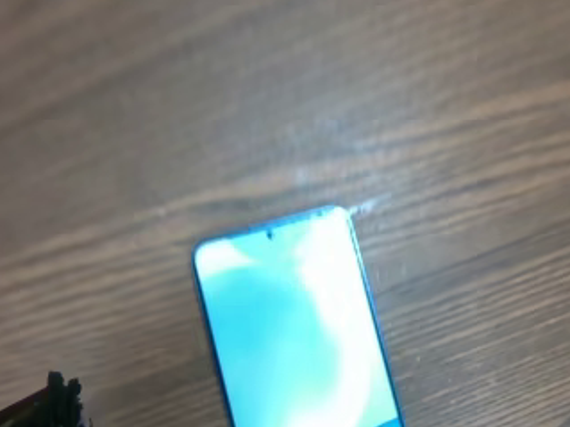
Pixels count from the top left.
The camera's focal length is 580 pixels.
**How far does the point at (397, 0) lie from the point of view of this shot?
A) 59.6 cm
B) 29.3 cm
C) 41.8 cm
D) 20.6 cm**
B) 29.3 cm

**I'd like the distance from the camera to the point at (540, 63).
A) 29.1 cm
B) 17.2 cm**
A) 29.1 cm

**Any idea how far the point at (544, 401) is from the point at (397, 0)?
A) 37.6 cm
B) 21.4 cm**
B) 21.4 cm

**which one closer to camera, the point at (401, 172) or the point at (54, 395)?
A) the point at (401, 172)
B) the point at (54, 395)**
B) the point at (54, 395)

**What distance separates the point at (526, 302) from the camera?
A) 56.5 cm
B) 27.6 cm**
B) 27.6 cm

